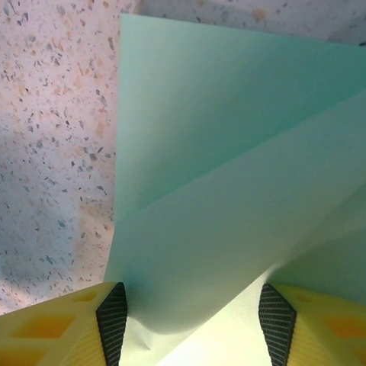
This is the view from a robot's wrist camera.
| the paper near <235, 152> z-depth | 80 millimetres |
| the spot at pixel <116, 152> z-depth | 102 millimetres |
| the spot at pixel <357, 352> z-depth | 54 millimetres |
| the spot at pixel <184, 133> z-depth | 86 millimetres |
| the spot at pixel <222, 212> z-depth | 88 millimetres |
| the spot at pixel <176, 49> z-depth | 80 millimetres |
